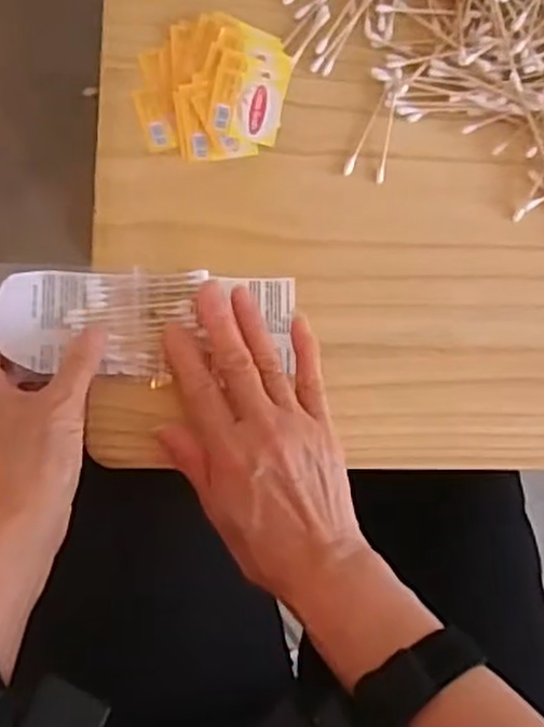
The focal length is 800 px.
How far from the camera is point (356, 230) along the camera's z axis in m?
0.477

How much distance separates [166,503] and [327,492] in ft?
0.369

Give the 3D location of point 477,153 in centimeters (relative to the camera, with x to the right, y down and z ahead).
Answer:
(12.5, -12.9, 49.4)

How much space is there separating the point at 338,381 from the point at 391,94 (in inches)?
6.84

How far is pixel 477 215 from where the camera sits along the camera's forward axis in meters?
0.494

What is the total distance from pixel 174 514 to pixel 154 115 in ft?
0.765

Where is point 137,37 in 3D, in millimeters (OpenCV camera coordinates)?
(-78, -188, 448)

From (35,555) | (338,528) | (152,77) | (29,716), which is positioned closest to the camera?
(29,716)

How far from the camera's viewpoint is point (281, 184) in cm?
46.8

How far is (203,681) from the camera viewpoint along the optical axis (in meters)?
0.464

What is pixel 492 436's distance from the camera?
486 millimetres

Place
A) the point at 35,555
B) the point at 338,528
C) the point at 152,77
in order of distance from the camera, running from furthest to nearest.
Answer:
the point at 152,77, the point at 338,528, the point at 35,555

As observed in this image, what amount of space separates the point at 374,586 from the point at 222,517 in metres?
0.080

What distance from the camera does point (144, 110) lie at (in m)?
0.448

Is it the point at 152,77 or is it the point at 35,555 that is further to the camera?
the point at 152,77

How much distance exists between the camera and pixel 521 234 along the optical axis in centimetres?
49.9

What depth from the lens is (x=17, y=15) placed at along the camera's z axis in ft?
2.949

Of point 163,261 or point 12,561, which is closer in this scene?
point 12,561

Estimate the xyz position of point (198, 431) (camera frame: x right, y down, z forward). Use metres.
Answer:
(-0.039, 0.035, 0.424)

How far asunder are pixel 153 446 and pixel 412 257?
19.0 cm

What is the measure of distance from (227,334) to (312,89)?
0.159 metres

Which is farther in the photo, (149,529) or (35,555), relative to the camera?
(149,529)

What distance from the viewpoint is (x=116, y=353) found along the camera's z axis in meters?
0.440
